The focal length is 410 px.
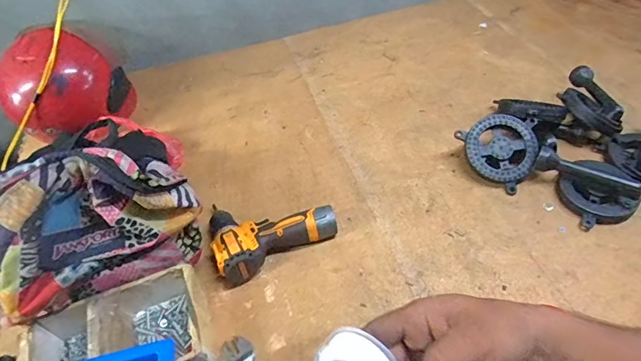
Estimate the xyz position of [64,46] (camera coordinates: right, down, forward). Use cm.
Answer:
(-53.1, -28.0, 87.6)

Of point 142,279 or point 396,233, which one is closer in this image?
point 142,279

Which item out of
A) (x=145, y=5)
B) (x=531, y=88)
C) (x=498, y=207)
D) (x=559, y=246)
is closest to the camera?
(x=559, y=246)

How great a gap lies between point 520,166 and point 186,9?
92.5cm

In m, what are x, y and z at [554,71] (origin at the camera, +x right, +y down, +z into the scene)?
(0.606, -0.281, 0.992)

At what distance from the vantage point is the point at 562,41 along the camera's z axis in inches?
41.87

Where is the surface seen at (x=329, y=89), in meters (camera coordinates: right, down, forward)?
(0.025, -0.232, 1.021)

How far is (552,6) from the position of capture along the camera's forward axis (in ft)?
3.95

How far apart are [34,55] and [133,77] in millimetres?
258

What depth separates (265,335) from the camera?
63.0cm

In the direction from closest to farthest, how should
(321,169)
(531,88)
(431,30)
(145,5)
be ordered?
1. (321,169)
2. (531,88)
3. (145,5)
4. (431,30)

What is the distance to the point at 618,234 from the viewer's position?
658 millimetres

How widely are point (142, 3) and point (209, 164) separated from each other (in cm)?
48.9

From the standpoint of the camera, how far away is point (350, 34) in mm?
1205

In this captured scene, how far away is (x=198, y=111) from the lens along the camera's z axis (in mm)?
1022

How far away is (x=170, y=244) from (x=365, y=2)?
105.0 centimetres

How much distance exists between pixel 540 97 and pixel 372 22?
0.57 m

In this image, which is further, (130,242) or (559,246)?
(559,246)

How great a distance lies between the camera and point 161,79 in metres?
1.11

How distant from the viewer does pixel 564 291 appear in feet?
2.02

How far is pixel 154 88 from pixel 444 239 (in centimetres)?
82.8

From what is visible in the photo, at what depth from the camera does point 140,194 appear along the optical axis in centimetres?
54.5

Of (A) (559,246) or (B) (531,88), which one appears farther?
(B) (531,88)
